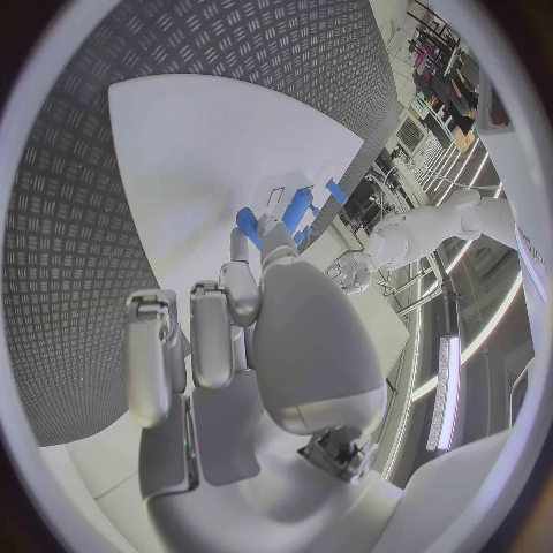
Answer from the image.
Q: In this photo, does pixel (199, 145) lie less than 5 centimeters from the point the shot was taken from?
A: No
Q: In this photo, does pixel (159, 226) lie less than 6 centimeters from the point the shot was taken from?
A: No
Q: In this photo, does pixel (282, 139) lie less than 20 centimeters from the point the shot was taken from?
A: Yes
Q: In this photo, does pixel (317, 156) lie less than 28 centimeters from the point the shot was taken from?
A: Yes
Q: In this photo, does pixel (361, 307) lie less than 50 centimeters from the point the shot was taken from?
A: No
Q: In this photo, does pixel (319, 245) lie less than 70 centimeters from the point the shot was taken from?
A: No
